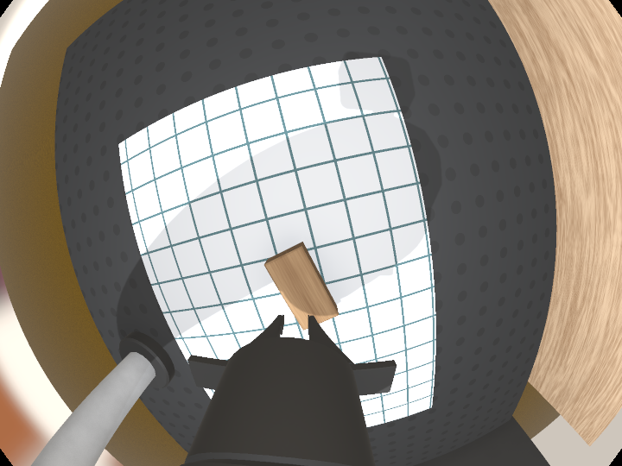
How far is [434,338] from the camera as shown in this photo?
0.236 meters

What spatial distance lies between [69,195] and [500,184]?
573mm

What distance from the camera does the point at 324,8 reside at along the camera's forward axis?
0.177 m

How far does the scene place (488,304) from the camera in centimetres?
23.0

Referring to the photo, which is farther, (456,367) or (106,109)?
(456,367)

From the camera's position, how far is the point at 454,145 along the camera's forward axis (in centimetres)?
20.1

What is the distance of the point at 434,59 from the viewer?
18.5cm

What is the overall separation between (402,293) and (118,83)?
431mm

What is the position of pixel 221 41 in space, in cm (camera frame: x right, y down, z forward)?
(-9.8, -20.9, 18.4)

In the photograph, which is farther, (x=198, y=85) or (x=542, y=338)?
(x=542, y=338)

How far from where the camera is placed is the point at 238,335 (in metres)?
0.235

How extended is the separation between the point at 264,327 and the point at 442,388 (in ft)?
0.895

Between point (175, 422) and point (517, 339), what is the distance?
59.2 centimetres

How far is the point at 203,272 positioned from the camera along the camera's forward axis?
0.224 metres

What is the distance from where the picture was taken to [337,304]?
0.748ft

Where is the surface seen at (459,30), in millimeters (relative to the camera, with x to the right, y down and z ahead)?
(186, -255, 175)

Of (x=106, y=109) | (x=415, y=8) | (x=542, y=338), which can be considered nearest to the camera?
(x=415, y=8)
